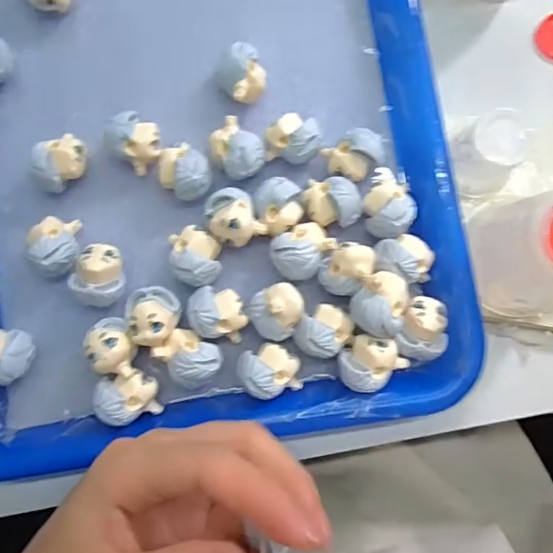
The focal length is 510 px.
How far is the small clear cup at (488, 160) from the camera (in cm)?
24.8
